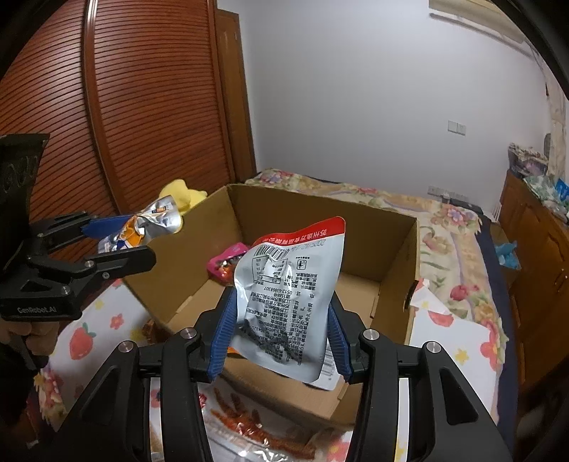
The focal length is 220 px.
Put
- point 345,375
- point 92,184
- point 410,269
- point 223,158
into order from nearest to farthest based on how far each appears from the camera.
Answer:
point 345,375
point 410,269
point 92,184
point 223,158

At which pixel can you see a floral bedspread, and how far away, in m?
(440,257), 0.708 m

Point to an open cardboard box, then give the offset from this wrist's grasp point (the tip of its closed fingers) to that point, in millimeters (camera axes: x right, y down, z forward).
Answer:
(399, 277), offset (139, 12, 94)

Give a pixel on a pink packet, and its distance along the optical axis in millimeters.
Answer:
(227, 263), 355 millimeters

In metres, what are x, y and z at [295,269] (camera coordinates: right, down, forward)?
(0.009, 0.017, 0.107)

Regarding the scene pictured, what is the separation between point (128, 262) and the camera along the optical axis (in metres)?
0.121

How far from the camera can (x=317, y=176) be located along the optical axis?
213.1cm

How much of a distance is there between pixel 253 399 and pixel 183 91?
1153 millimetres

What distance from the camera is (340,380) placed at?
0.205 m

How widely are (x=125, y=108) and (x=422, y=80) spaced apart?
1.946 metres

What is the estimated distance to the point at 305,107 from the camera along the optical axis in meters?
1.748

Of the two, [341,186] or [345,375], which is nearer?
[345,375]

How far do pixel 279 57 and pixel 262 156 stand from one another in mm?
1096

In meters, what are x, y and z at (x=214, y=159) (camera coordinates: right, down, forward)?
(-0.357, -0.426, 1.133)

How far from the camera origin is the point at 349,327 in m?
0.082

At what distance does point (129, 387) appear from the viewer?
0.044 metres

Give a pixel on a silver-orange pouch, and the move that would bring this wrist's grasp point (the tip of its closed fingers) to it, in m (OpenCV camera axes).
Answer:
[153,224], offset (-0.093, -0.045, 0.013)

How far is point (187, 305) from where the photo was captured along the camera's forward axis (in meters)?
0.318

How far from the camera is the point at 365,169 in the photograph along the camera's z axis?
6.053 feet

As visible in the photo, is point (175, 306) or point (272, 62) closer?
point (175, 306)

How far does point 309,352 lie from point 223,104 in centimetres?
127.3

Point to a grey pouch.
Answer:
[290,301]
